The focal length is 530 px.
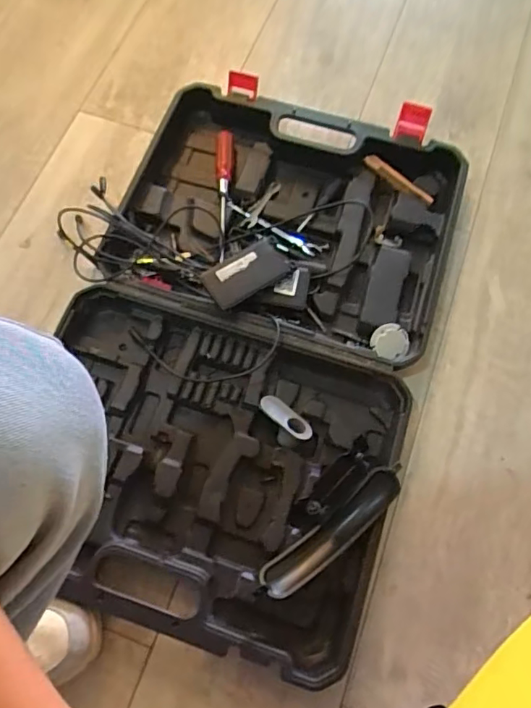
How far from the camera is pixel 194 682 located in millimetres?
534

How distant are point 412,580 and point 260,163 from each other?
1.788ft

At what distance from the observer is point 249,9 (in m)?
0.824

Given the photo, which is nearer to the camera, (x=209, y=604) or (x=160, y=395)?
(x=209, y=604)

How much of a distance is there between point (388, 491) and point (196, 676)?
0.878 ft

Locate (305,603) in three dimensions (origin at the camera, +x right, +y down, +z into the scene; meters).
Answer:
(0.042, 0.258, 0.551)

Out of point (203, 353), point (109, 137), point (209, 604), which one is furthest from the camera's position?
point (109, 137)

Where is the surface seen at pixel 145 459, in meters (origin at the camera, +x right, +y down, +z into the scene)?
(-0.135, 0.118, 0.593)

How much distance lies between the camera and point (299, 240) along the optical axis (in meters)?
0.665

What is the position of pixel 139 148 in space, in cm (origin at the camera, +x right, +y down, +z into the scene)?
(-17.5, -28.4, 73.6)

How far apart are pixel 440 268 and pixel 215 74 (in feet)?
1.504

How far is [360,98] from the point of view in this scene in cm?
78.6

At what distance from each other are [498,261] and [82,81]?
63.4cm

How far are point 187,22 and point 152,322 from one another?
50.0 centimetres

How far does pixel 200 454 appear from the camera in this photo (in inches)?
23.72

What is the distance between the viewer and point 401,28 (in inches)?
32.48

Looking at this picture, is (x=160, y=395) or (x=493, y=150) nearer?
(x=160, y=395)

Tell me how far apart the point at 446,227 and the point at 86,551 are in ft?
1.868

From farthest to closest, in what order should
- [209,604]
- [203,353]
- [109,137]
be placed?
1. [109,137]
2. [203,353]
3. [209,604]

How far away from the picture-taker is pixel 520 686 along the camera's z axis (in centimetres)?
33.1

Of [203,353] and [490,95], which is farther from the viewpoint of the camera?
[490,95]

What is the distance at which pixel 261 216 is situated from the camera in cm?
69.0

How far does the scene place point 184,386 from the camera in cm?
60.6
